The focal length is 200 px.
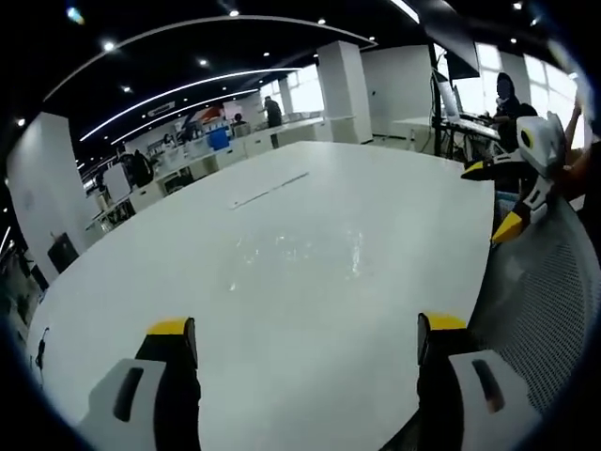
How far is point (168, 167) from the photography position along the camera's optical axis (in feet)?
6.226

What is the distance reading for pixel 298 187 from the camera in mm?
590

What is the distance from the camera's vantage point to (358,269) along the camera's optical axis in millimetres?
286

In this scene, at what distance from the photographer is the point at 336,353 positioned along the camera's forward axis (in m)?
0.185

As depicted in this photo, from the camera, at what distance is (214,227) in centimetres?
47.9

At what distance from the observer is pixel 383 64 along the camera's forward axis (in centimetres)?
359.6

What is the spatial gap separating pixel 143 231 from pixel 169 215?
132 mm

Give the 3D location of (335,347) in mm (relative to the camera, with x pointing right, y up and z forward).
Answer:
(35, -137, 192)

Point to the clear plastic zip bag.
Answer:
(299, 252)

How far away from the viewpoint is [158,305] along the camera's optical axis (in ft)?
0.895

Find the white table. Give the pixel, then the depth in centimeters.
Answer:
[188,235], 47.2 centimeters

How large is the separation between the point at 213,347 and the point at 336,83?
521.8 cm

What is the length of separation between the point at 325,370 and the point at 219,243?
34.2 cm

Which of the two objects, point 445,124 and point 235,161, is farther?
point 235,161

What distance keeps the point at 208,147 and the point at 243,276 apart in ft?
8.532

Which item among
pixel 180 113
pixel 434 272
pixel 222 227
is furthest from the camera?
pixel 180 113

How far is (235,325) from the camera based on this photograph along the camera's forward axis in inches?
9.24

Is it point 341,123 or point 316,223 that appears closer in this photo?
point 316,223

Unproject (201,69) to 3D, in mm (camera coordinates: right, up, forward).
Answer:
(-2739, 4113, 3478)
